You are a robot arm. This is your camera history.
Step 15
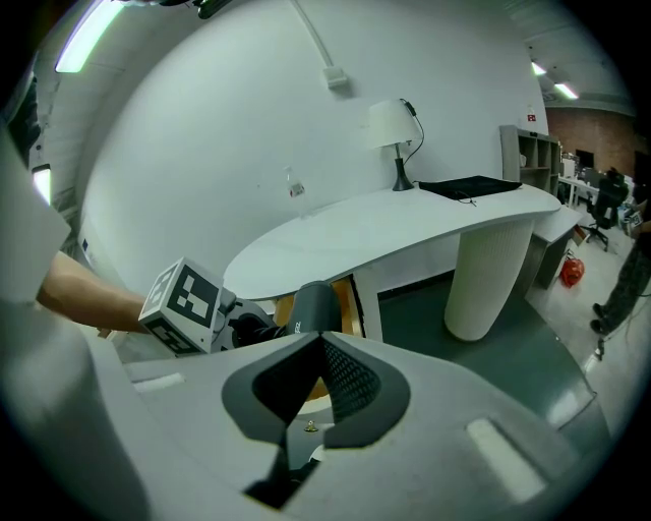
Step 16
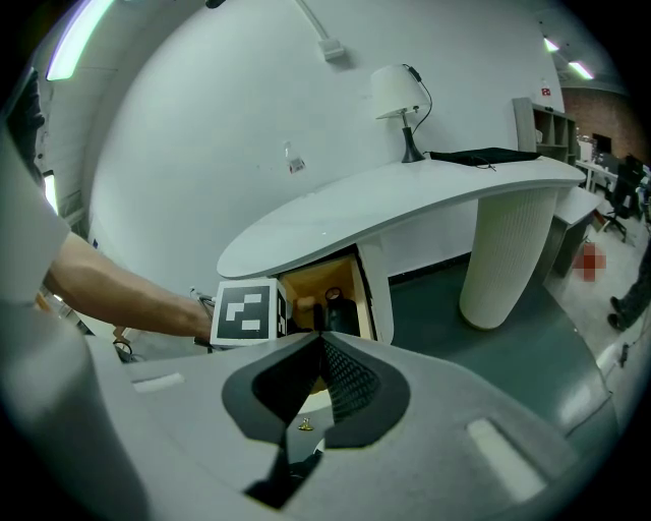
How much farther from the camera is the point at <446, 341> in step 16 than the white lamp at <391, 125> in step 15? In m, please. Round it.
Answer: 0.17
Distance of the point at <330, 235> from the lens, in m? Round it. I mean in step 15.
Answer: 0.41
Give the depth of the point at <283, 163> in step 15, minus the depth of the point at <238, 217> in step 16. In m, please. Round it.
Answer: -0.13
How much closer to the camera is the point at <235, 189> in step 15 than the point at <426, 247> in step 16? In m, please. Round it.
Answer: 0.11
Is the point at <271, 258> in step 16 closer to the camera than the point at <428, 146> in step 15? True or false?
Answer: True
